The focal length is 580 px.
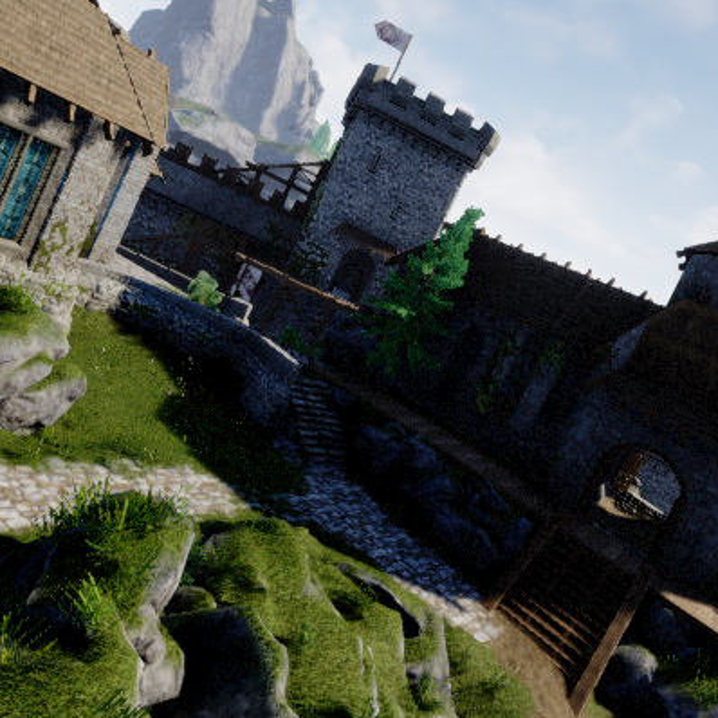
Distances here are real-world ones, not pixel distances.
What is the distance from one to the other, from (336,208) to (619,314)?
2497 cm

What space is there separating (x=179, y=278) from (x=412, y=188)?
67.1 ft

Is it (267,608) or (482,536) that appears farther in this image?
(482,536)

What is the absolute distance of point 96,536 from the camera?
369 inches

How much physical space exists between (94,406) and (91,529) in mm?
8888

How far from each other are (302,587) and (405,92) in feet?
126

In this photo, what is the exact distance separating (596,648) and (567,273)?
16537 millimetres

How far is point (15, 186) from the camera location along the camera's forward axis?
18124 millimetres

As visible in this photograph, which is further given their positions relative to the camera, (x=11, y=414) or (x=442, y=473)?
(x=442, y=473)

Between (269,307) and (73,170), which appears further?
(269,307)

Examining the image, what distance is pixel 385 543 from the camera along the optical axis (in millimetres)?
17902

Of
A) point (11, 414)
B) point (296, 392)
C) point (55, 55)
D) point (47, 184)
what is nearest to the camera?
point (11, 414)

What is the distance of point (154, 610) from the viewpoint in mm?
9274

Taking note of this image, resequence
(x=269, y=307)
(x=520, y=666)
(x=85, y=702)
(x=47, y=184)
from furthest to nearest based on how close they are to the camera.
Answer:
(x=269, y=307), (x=47, y=184), (x=520, y=666), (x=85, y=702)

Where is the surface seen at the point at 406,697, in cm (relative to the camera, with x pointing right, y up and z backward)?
(98, -663, -1224)

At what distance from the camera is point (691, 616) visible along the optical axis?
17650 mm

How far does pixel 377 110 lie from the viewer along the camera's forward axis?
4214 centimetres

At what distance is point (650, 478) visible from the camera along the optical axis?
55430mm

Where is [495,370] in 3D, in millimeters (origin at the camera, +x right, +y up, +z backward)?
(6457, -393, -27218)

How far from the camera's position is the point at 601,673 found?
15.8 meters

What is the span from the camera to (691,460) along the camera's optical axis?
20203 millimetres

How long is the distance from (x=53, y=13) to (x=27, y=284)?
862 centimetres

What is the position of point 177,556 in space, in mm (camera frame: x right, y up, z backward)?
(-2946, -3152, -9924)
